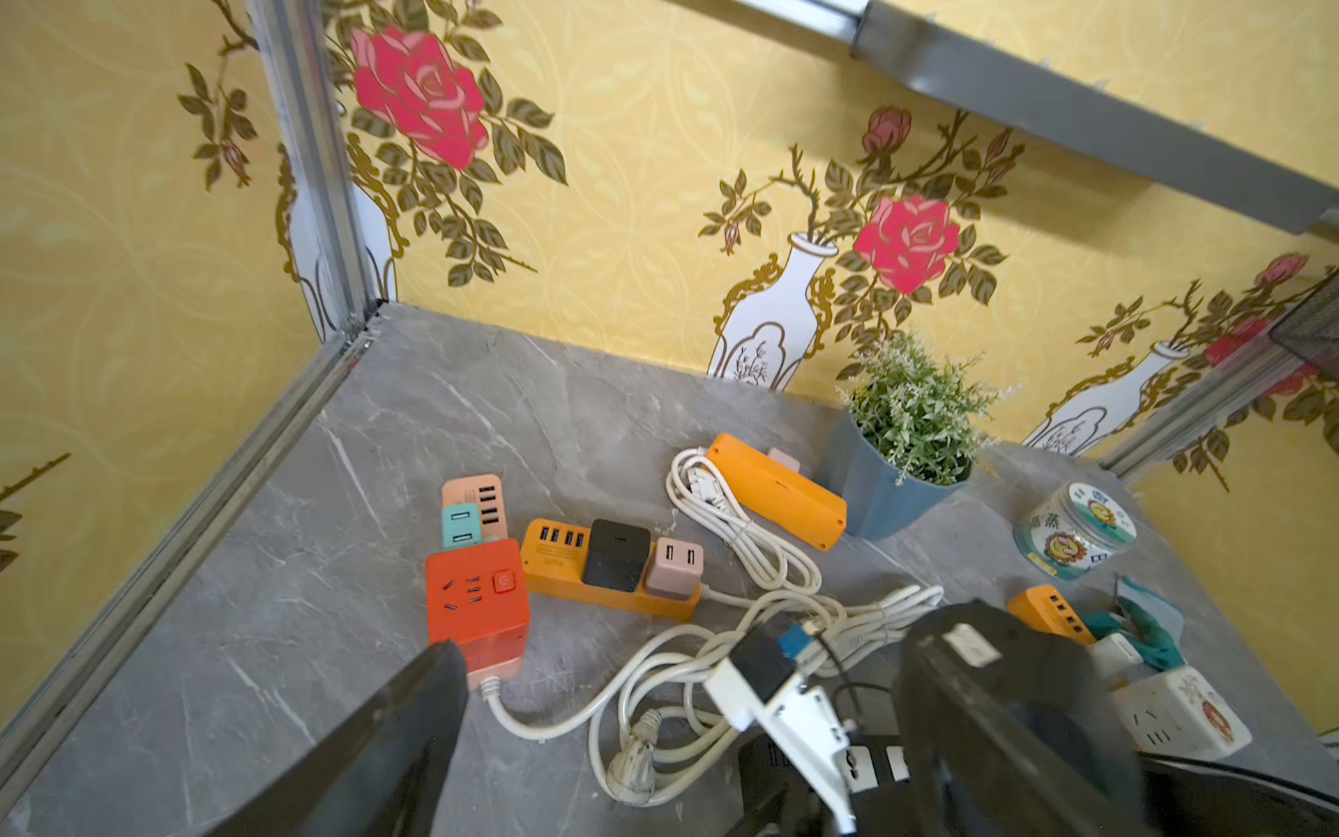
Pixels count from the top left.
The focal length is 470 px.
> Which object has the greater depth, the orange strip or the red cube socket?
orange strip
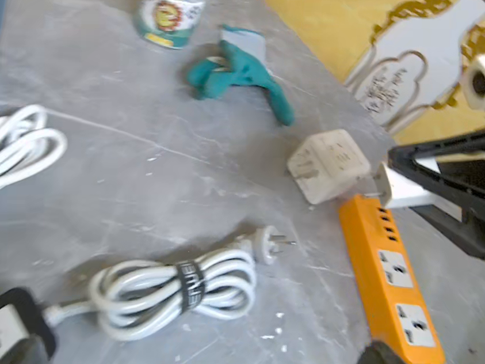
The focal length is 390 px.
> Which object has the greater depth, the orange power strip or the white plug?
orange power strip
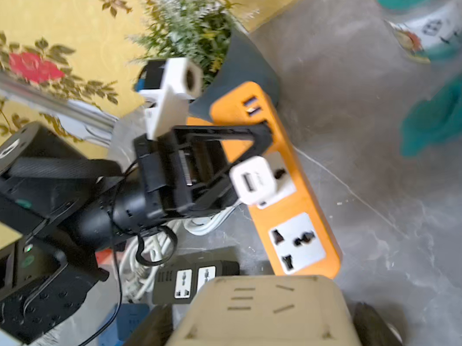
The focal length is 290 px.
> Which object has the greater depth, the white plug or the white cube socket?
white plug
